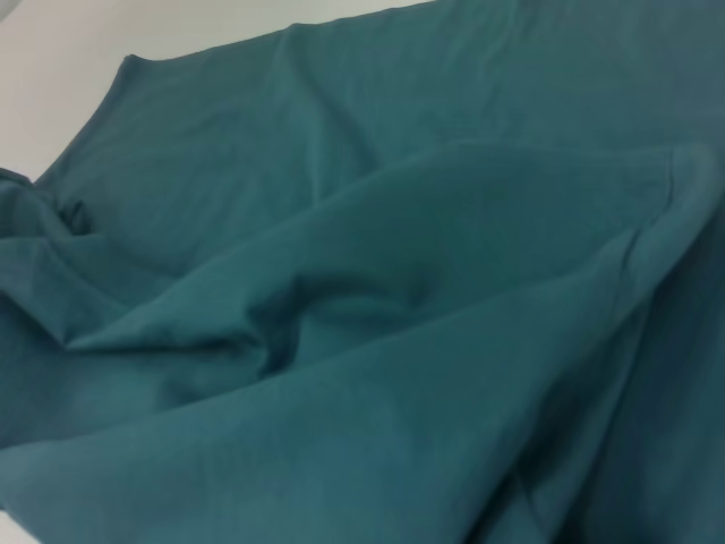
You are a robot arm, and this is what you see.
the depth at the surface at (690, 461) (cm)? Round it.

Around 22 centimetres

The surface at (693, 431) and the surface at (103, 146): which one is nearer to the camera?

The surface at (693, 431)

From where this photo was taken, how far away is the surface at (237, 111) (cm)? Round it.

Around 51 centimetres

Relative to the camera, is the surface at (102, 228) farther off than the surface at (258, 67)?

No

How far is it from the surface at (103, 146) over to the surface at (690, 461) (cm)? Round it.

Around 49 centimetres

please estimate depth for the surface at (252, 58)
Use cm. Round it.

Around 56 centimetres

